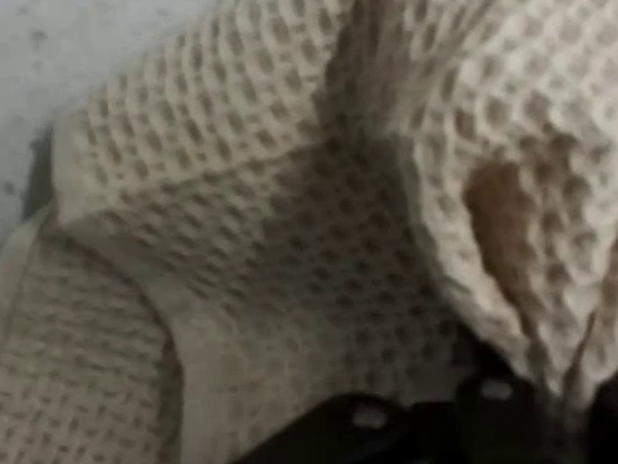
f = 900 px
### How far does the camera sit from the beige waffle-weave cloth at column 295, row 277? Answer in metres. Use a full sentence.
The estimated depth of the beige waffle-weave cloth at column 295, row 277 from the camera is 0.164 metres.

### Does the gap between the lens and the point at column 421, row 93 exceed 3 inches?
Yep.

